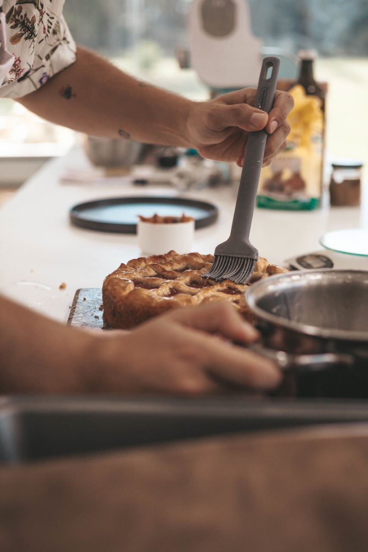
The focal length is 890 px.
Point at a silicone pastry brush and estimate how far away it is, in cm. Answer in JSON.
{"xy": [238, 242], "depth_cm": 93.6}
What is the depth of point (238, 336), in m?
0.674
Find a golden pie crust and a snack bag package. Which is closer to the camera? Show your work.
Golden pie crust: at (170, 287), depth ≈ 90.9 cm
Snack bag package: at (297, 158), depth ≈ 141.0 cm
Depths: 90.9 < 141.0
Answer: golden pie crust
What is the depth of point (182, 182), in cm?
166.1
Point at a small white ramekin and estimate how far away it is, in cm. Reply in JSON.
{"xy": [165, 236], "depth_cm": 116.1}
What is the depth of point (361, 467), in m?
0.598
